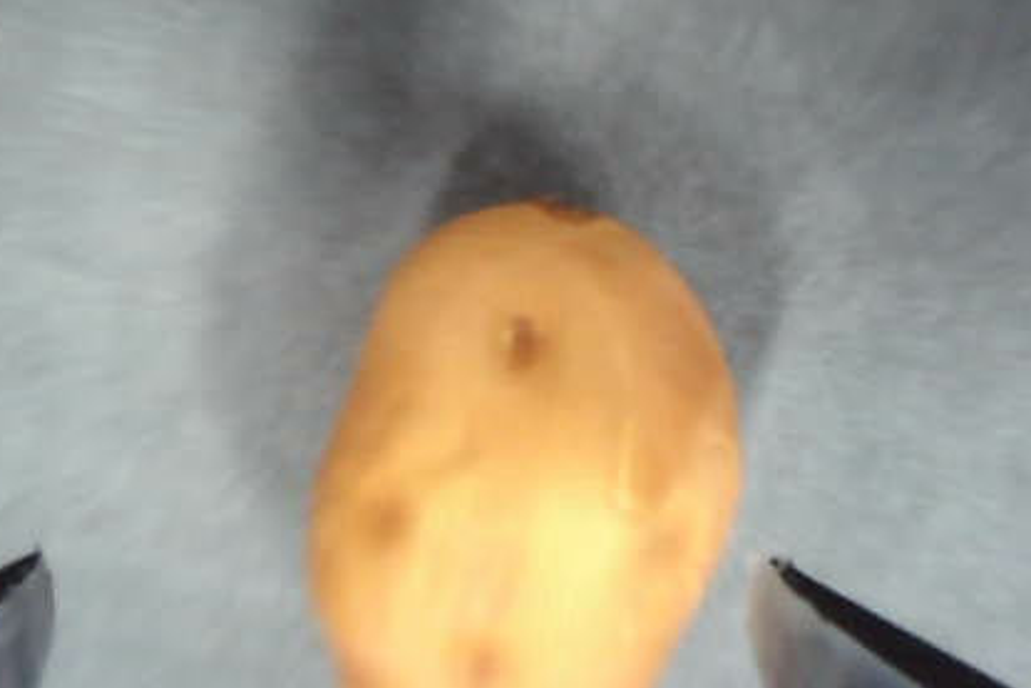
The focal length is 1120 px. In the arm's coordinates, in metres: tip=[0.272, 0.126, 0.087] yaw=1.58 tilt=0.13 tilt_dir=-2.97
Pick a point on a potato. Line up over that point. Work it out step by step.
Potato: at (527, 485)
Spot straight below the gripper: (422, 498)
Offset right in the picture ≈ 0.015 m
Offset up in the picture ≈ 0.004 m
Picture right, in the arm's axes = (cos(yaw), sin(yaw)) = (cos(1.58), sin(1.58)) = (-0.009, 1.000)
Picture up, in the arm's axes = (-sin(yaw), cos(yaw)) = (-1.000, -0.009)
Move = offset right × picture right + offset up × picture up = 0.015 × (-0.009, 1.000) + 0.004 × (-1.000, -0.009) = (-0.004, 0.015) m
Goal = tip + move = (0.272, 0.126) + (-0.004, 0.015) = (0.268, 0.141) m
Distance to move = √((-0.004)² + 0.015²) = 0.016 m
Lined up before the move (within 0.02 m)? 0.016 < 0.02, so yes
